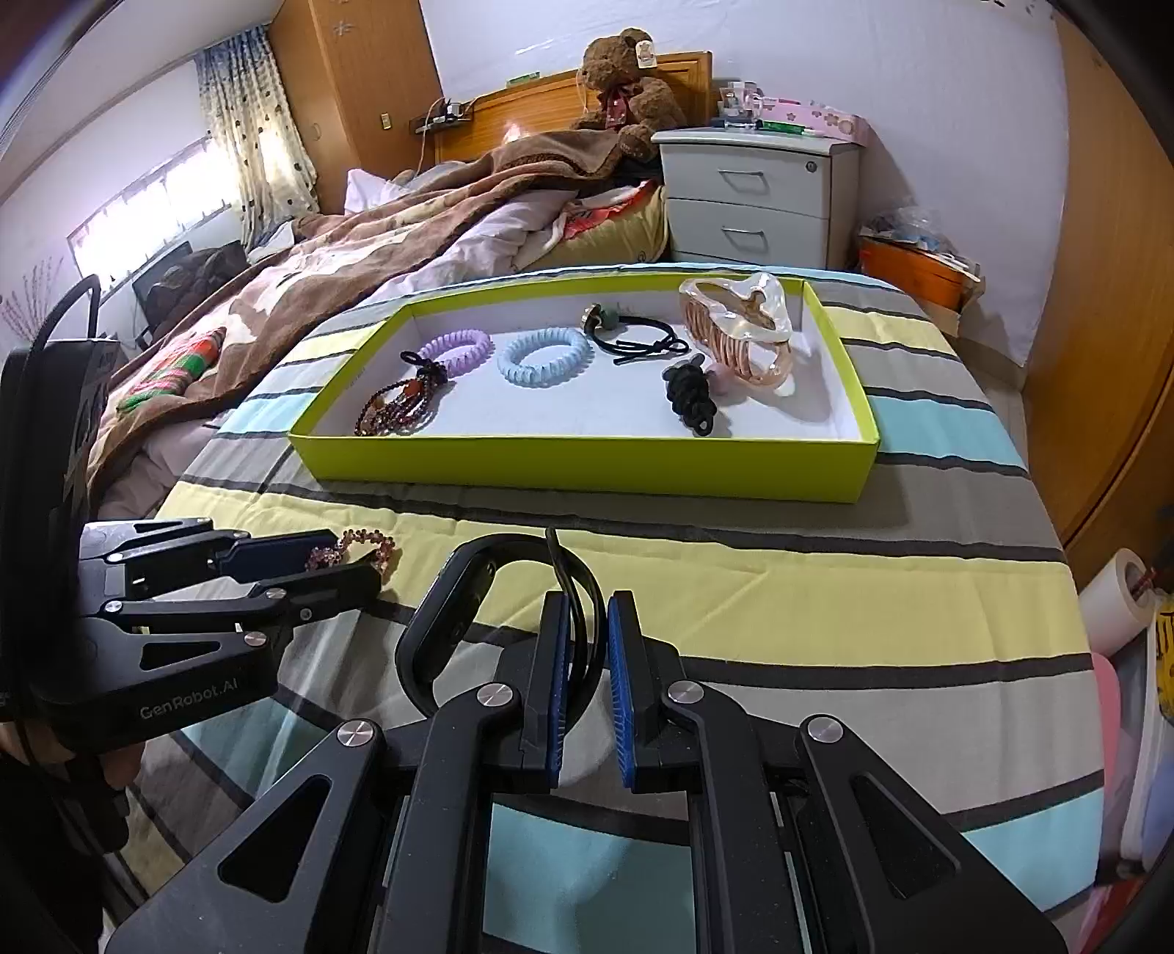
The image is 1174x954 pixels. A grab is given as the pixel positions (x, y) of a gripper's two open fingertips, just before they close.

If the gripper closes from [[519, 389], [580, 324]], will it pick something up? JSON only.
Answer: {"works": false, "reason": "blocked"}

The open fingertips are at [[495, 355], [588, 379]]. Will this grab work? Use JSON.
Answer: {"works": true}

